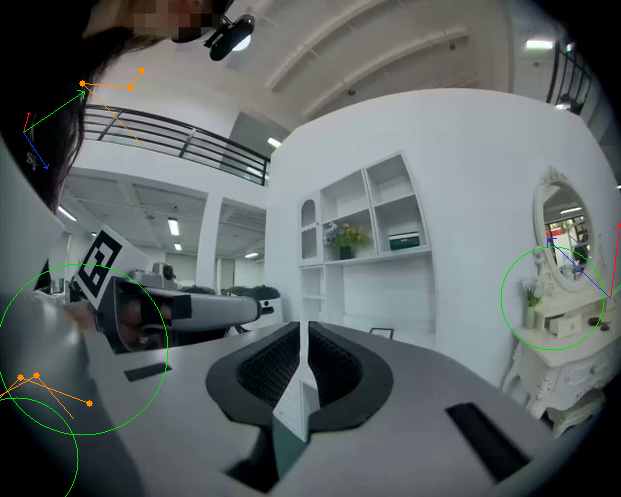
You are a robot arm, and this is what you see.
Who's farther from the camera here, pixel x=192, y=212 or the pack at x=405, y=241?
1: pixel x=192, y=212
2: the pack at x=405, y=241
1
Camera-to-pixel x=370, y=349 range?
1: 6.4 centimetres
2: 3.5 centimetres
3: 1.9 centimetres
1
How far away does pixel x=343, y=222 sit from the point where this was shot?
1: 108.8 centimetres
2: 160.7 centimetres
1
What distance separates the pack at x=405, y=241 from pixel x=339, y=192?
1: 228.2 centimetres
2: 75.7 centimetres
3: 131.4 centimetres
2
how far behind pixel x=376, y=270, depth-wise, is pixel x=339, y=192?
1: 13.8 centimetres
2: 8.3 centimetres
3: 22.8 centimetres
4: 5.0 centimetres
3
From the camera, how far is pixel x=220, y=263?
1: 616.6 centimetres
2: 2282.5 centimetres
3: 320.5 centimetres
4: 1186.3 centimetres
1
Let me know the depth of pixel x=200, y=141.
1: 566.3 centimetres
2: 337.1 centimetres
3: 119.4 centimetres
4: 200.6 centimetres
4
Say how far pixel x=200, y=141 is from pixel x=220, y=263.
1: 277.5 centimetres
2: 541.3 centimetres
2
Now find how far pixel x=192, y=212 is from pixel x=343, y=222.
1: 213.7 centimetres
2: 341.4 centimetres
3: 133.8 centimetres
2
